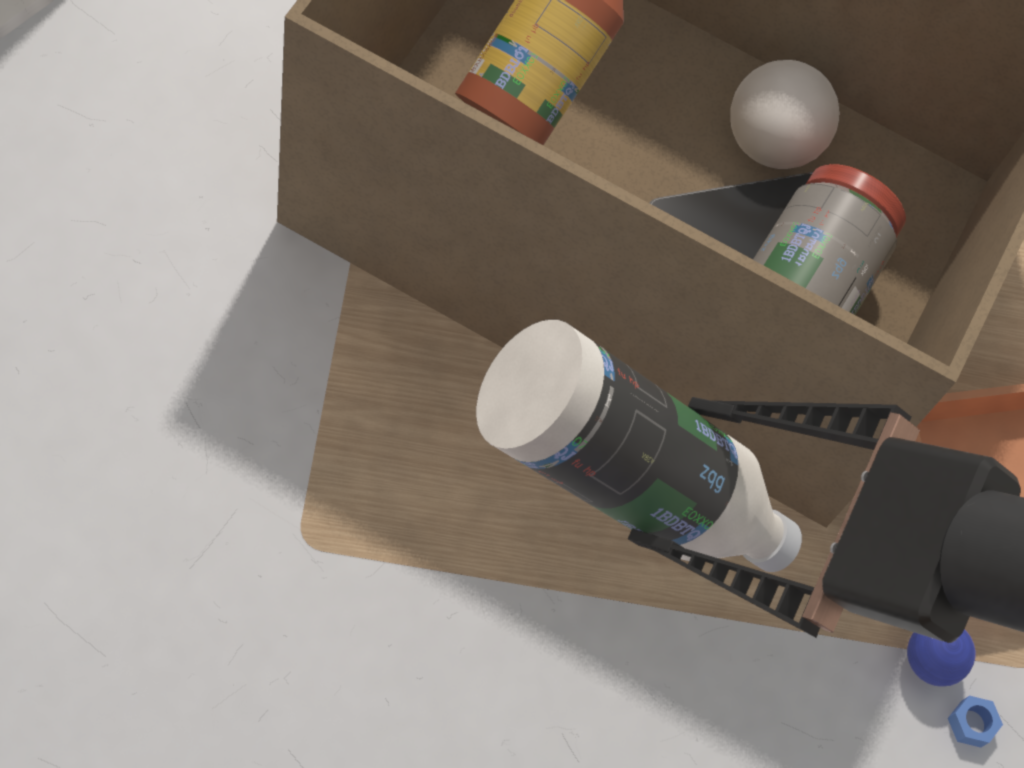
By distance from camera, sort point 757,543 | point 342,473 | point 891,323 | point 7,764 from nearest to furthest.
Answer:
point 757,543
point 7,764
point 342,473
point 891,323

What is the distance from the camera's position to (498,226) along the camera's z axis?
995mm

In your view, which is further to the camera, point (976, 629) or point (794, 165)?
point (794, 165)

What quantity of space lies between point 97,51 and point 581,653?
1.675 feet

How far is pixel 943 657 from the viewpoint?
3.371ft

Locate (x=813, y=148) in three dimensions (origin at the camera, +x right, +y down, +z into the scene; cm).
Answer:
(19.8, -15.5, 115.1)

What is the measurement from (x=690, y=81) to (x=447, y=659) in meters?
0.448

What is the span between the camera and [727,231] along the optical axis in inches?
45.64

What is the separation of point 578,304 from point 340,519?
0.633 feet

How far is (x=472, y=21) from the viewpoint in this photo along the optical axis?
121.1cm

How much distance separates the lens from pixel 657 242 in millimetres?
927

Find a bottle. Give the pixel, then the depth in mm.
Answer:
(629,447), 804 mm

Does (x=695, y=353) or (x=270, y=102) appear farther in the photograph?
(x=270, y=102)

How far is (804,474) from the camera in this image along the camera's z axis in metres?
1.051

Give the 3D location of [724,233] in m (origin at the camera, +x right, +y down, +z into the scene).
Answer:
(0.141, -0.100, 1.158)

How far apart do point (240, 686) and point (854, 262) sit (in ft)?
1.472

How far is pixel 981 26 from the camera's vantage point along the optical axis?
1102 millimetres

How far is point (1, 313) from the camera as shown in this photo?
1.075 metres
